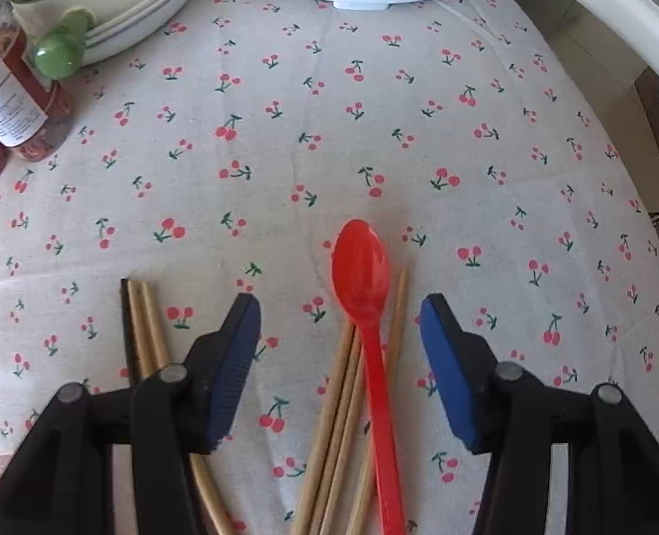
Any idea how far the tablecloth seen at (295,135) is from point (606,392)? A rough figure will do. 18 cm
Is the camera more than 10 cm away from point (299,25)? Return a boolean. True
What's the range from the camera to point (290,148)? A rough figure will do. 19 cm
Estimate the real-world distance between point (398,483) and point (334,455). A rough figure will do. 3 cm
quick q: the tablecloth seen at (295,135) under 10 cm from the cam? Return a boolean. False
Let me know the depth of point (606,392). A rough figure will do. 7 cm
